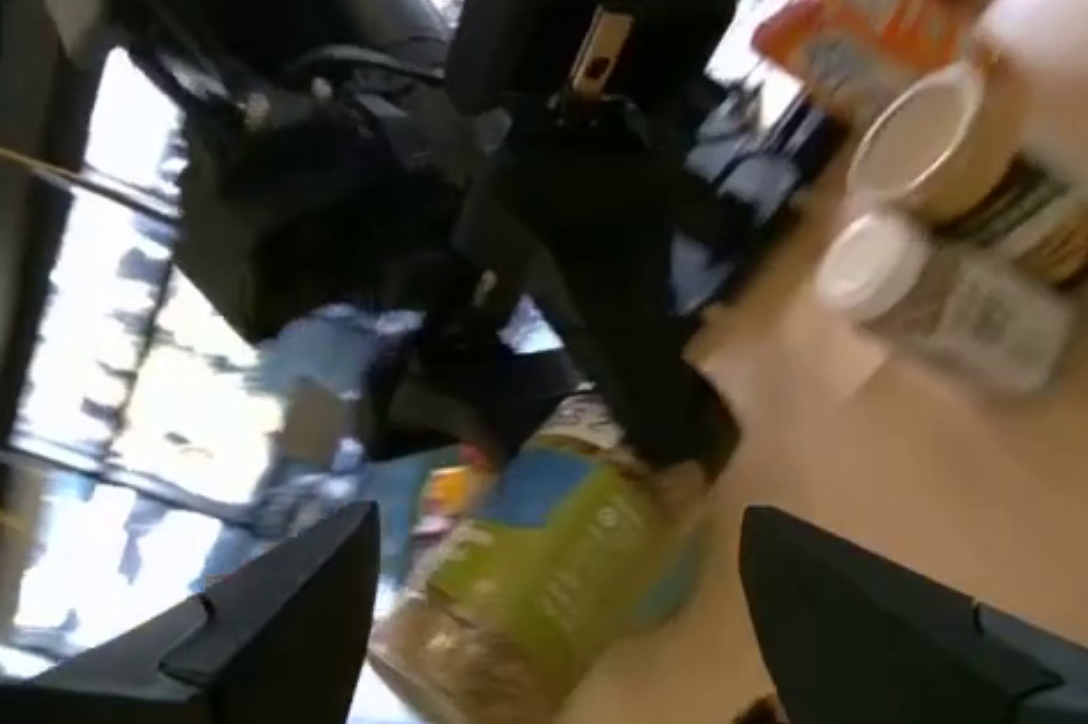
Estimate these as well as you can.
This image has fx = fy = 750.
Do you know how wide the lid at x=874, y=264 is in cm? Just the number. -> 3.8
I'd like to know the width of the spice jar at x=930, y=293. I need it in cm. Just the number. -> 4.8
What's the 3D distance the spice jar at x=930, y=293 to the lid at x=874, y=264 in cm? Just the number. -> 2.5
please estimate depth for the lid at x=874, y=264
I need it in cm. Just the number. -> 30.2
